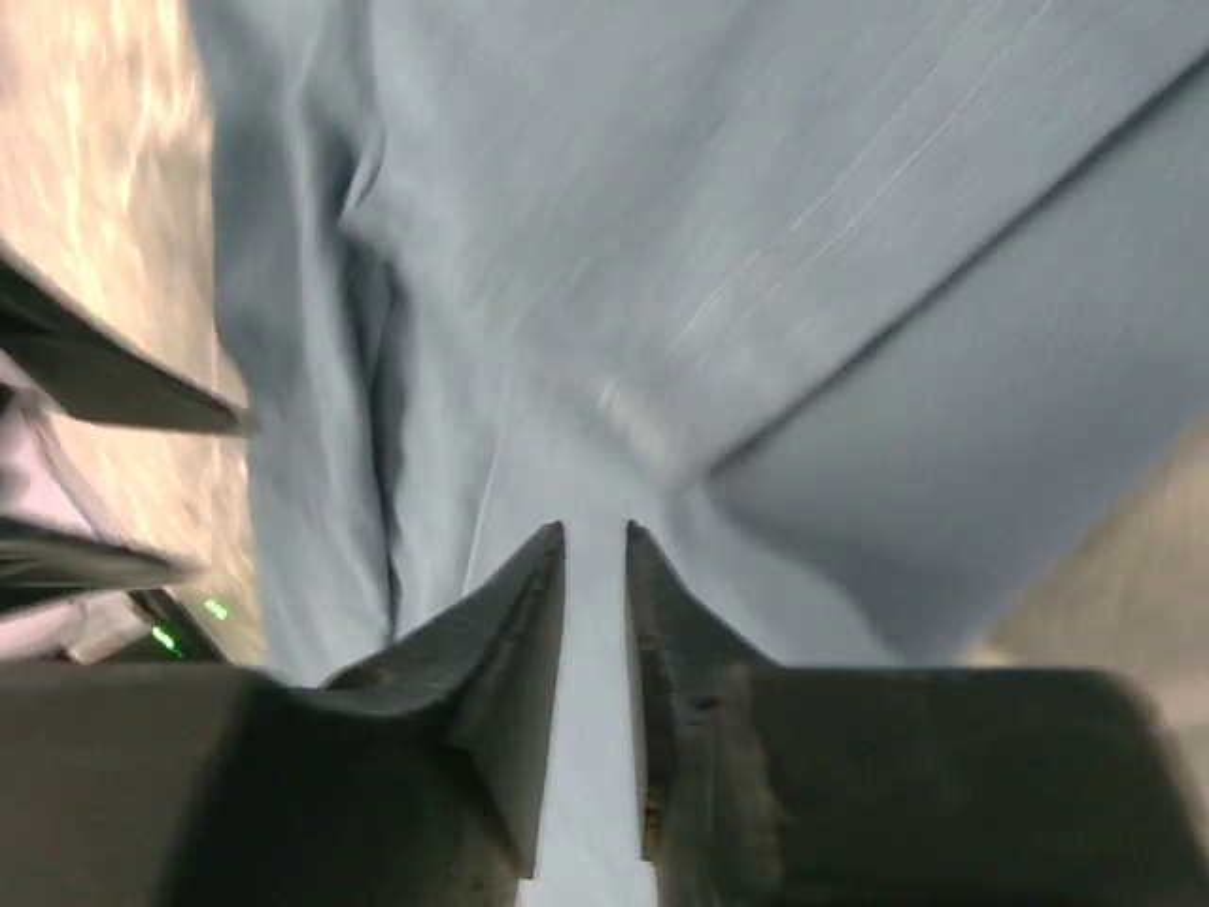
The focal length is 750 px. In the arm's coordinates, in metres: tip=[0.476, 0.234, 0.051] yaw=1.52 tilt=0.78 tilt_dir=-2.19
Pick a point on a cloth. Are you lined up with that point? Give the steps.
Cloth: pixel (817, 288)
Where the gripper would land if lowered vertically: (683, 482)
Gap right in the picture ≈ 0.027 m
Gap up in the picture ≈ 0.050 m
Picture right, in the arm's axes = (cos(yaw), sin(yaw)) = (cos(1.52), sin(1.52)) = (0.051, 0.999)
Picture up, in the arm's axes = (-sin(yaw), cos(yaw)) = (-0.999, 0.051)
Move = gap right × picture right + gap up × picture up = 0.027 × (0.051, 0.999) + 0.050 × (-0.999, 0.051) = (-0.049, 0.030) m
Goal = tip + move = (0.476, 0.234) + (-0.049, 0.030) = (0.427, 0.264) m
Distance to move = √((-0.049)² + 0.030²) = 0.057 m
Lined up (within 0.02 m)? 0.057 ≥ 0.02, so no
